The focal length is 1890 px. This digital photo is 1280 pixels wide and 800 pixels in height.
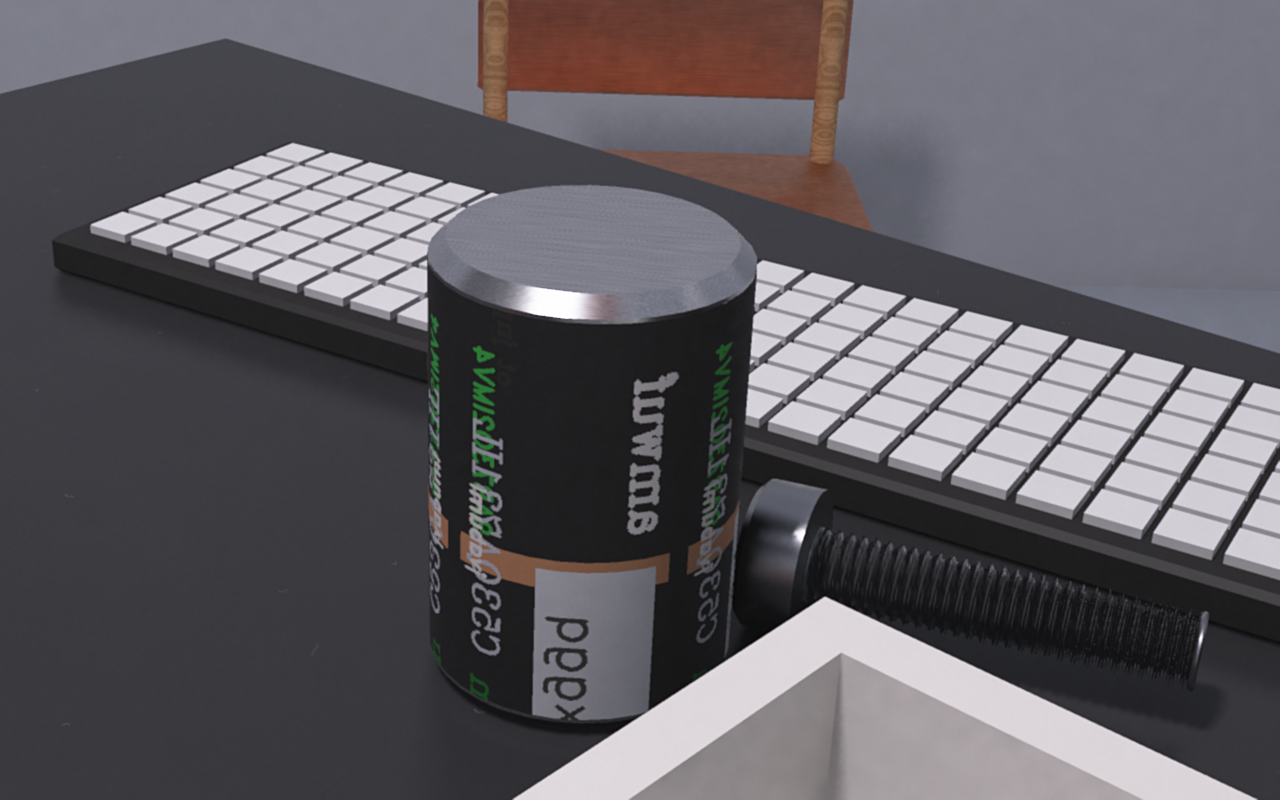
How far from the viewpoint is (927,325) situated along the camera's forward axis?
2.038ft

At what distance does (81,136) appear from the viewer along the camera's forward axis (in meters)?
0.799

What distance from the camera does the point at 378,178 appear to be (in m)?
0.720

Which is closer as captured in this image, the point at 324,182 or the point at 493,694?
the point at 493,694

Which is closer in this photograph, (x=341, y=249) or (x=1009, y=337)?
(x=1009, y=337)

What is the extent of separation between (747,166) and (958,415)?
163.4 cm

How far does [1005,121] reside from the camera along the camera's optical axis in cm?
297.5

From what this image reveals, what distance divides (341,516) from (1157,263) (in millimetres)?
2745

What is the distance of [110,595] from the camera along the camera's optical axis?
19.04 inches

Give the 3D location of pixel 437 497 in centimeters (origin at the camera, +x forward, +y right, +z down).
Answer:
(43.5, -4.7, 2.2)

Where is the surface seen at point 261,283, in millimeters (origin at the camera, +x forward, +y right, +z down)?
(632, -127, -39)

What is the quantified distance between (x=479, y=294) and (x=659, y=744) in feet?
0.401

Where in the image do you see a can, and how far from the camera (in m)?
[585, 447], 0.405 m

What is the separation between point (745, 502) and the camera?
21.33 inches

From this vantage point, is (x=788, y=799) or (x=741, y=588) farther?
(x=741, y=588)

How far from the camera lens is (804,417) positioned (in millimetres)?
554

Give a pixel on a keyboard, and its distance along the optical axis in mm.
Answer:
(822, 386), 573 mm

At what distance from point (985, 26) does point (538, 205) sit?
2.583m

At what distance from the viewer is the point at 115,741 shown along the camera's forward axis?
0.430 m
